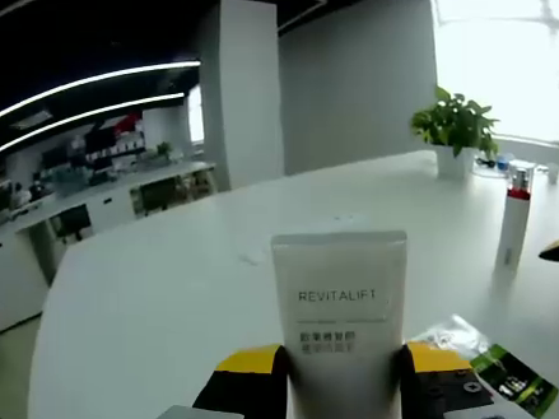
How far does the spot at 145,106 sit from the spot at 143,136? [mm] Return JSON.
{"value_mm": 549}
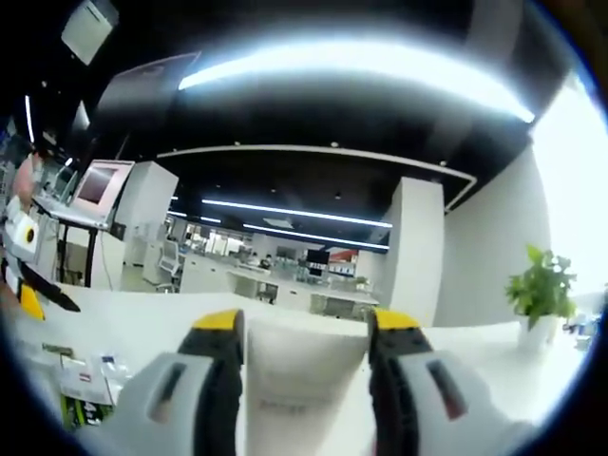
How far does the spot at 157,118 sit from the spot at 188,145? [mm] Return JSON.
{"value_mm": 871}
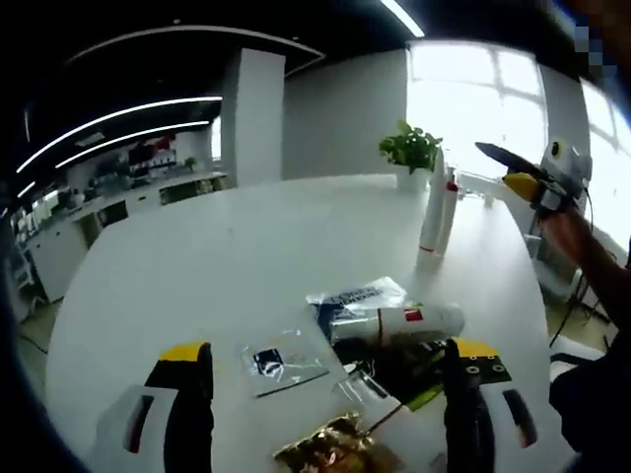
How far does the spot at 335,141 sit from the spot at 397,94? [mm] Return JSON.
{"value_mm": 1147}
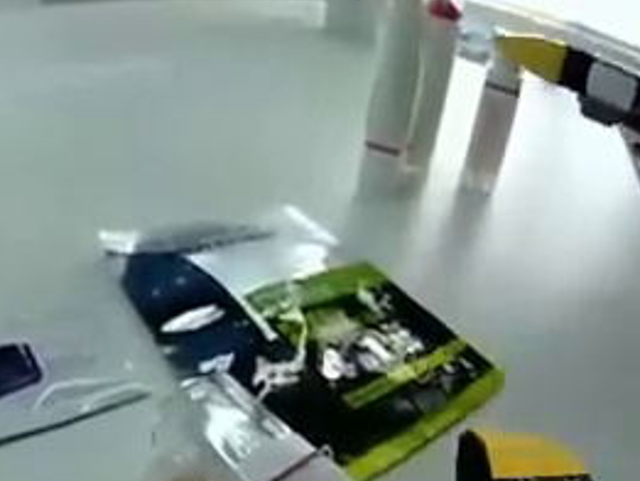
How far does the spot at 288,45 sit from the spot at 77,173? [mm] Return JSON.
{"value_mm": 591}
